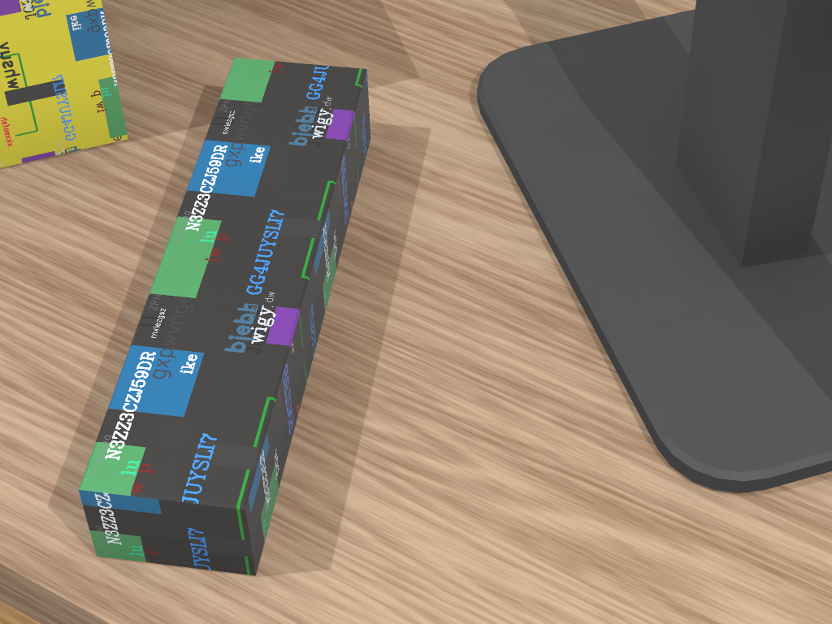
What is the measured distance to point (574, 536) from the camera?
0.517 meters

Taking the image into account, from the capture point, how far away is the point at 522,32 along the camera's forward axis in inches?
26.87

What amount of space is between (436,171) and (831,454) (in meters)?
0.185

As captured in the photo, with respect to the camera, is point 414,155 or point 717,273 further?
point 414,155

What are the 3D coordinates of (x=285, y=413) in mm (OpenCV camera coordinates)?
(-40, 31, 529)

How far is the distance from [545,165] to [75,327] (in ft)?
0.578

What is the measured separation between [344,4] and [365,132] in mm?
94

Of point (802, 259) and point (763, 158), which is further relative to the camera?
point (802, 259)

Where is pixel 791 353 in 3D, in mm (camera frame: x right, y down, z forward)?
(122, 14, 552)

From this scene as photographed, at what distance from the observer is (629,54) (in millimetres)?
656

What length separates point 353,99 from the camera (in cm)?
60.3

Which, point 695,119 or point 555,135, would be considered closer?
point 695,119

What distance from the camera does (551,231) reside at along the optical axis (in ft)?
1.950

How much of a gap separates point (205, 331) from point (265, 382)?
2.9 cm

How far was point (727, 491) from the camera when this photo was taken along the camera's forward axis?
52.5 cm

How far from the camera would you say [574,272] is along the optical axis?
22.84 inches

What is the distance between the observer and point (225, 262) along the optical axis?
55.0 cm
